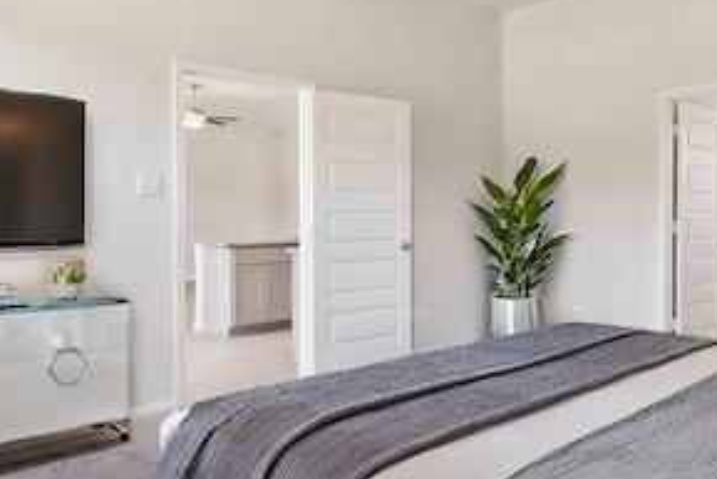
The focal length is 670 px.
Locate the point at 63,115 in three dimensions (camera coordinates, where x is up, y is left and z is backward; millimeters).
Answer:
(655, 1474, -3869)

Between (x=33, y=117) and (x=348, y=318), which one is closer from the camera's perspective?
(x=33, y=117)

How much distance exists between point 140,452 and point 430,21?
3632 millimetres

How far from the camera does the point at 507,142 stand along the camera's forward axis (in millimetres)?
5767

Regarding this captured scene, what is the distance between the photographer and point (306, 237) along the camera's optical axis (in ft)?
15.6

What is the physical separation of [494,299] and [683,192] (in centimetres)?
177

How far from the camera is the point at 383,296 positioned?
5051 mm

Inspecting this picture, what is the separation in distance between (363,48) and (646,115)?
7.06 ft

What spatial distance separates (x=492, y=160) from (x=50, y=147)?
3314 mm

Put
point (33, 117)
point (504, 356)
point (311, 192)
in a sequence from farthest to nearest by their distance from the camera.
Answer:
point (311, 192) > point (33, 117) > point (504, 356)

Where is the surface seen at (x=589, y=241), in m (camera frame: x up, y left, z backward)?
(-0.02, -1.87, -5.14)

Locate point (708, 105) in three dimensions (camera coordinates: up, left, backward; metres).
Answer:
(1.11, -2.89, -5.05)

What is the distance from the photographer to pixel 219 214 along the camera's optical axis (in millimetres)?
9656

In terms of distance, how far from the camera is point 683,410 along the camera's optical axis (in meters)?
1.84

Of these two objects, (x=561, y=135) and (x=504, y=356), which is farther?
(x=561, y=135)

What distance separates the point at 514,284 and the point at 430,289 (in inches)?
27.5

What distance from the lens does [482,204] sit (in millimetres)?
5670

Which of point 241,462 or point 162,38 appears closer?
point 241,462

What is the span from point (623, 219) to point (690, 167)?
2.15ft

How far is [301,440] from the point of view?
5.89ft

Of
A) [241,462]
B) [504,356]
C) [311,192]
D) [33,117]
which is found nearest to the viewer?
[241,462]

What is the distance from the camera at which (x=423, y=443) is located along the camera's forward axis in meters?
1.67

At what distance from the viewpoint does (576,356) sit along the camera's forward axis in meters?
2.56
